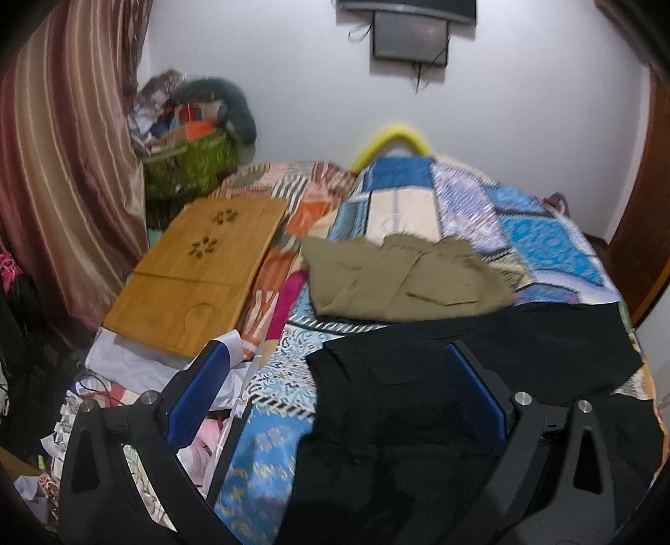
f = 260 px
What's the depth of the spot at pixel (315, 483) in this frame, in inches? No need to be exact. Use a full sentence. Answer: From the lens, the spot at pixel (315, 483) is about 6 inches away.
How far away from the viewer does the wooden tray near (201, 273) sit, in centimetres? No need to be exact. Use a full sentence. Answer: In this image, the depth of the wooden tray near (201, 273) is roughly 49 centimetres.
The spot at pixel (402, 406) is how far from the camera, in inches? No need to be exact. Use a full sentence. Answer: From the viewpoint of this photo, the spot at pixel (402, 406) is 8 inches away.
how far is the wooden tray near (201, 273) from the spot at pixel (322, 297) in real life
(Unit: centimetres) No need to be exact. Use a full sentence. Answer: Measured in 3D, the distance from the spot at pixel (322, 297) to the wooden tray near (201, 273) is 29 centimetres.
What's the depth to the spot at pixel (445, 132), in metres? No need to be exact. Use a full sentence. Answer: The range from the camera to the spot at pixel (445, 132) is 1.26 metres.
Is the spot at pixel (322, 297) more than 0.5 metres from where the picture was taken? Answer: no
